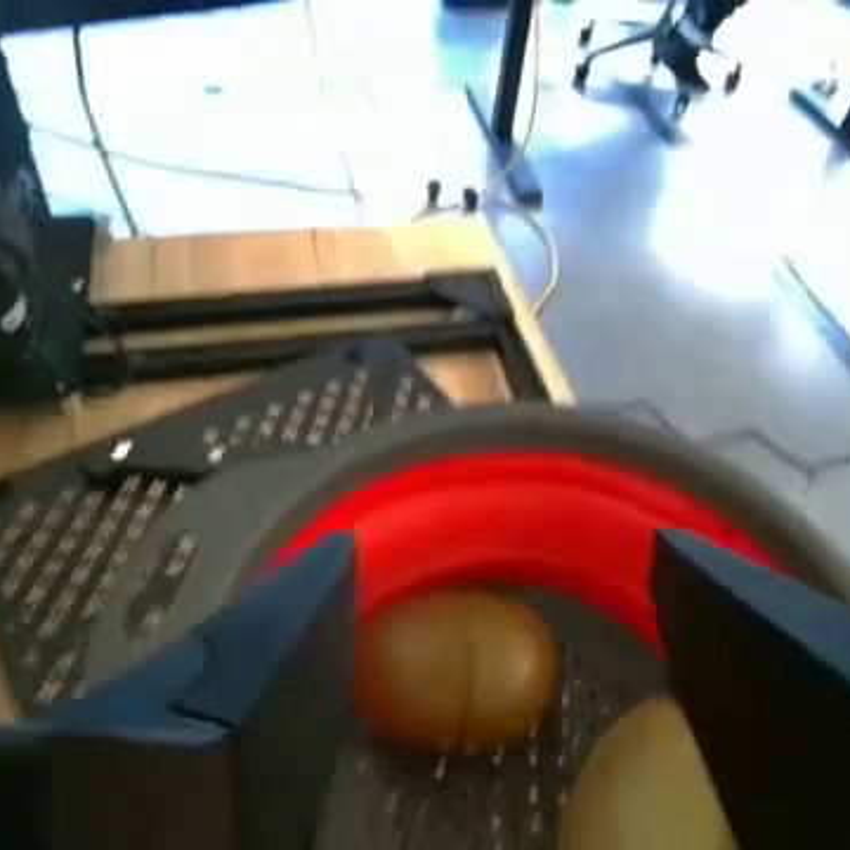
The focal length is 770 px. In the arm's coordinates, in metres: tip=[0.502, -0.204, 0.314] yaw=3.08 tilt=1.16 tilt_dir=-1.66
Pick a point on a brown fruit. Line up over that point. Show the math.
Brown fruit: at (454, 674)
Where the gripper would land: below the picture
Error right in the picture ≈ 0.002 m
Error up in the picture ≈ 0.051 m
Picture right, in the arm's axes = (cos(yaw), sin(yaw)) = (cos(3.08), sin(3.08)) = (-0.998, 0.062)
Picture up, in the arm's axes = (-sin(yaw), cos(yaw)) = (-0.062, -0.998)
Move = error right · picture right + error up · picture up = 0.002 · (-0.998, 0.062) + 0.051 · (-0.062, -0.998) = (-0.005, -0.051) m
Goal = tip + move = (0.502, -0.204) + (-0.005, -0.051) = (0.497, -0.255) m
Length of the move = √((-0.005)² + (-0.051)²) = 0.051 m
Lined up before moving (within 0.02 m)? 0.051 ≥ 0.02, so no
